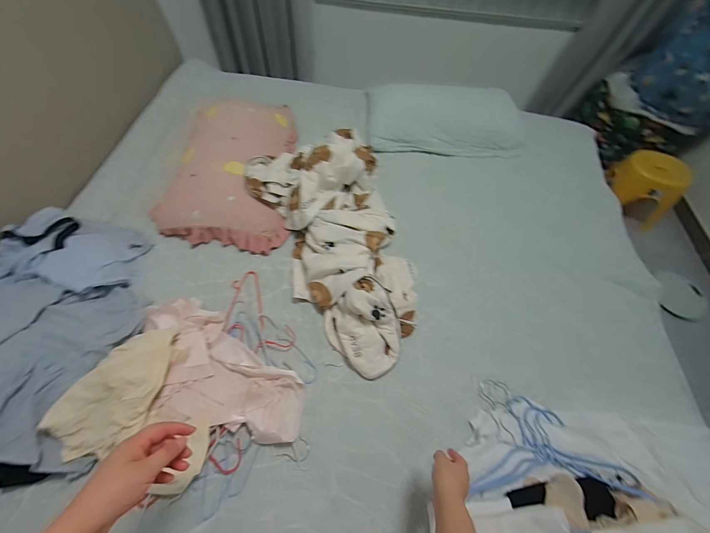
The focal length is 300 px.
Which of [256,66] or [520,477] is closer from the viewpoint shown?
[520,477]

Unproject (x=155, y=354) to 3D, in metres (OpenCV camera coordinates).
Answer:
(-0.444, 0.194, 0.667)

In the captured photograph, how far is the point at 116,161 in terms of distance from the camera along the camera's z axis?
1068 millimetres

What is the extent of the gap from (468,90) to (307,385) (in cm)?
149.5

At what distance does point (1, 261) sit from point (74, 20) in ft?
2.872

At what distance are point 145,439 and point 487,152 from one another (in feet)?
4.633

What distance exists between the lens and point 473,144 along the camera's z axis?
4.170 ft

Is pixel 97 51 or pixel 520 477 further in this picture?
pixel 97 51

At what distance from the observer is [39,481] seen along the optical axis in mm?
638

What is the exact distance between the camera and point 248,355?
30.67 inches

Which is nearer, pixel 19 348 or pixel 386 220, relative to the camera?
pixel 19 348

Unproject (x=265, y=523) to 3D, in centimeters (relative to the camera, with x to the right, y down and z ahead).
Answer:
(-18.6, 53.6, 62.7)

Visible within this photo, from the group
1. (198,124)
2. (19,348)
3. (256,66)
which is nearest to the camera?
(19,348)

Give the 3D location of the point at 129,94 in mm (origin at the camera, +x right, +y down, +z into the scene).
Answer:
(-944, -721, 1259)

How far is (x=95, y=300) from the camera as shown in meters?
0.791

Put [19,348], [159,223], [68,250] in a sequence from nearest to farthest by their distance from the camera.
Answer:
[19,348] < [68,250] < [159,223]

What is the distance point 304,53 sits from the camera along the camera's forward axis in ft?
6.604

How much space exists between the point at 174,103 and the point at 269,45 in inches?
41.88

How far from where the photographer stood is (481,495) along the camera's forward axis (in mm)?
663

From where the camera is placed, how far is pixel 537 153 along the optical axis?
4.236 feet

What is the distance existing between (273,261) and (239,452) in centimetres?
51.6

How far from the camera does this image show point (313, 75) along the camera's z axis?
2135 mm

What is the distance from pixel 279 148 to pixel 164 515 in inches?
43.08
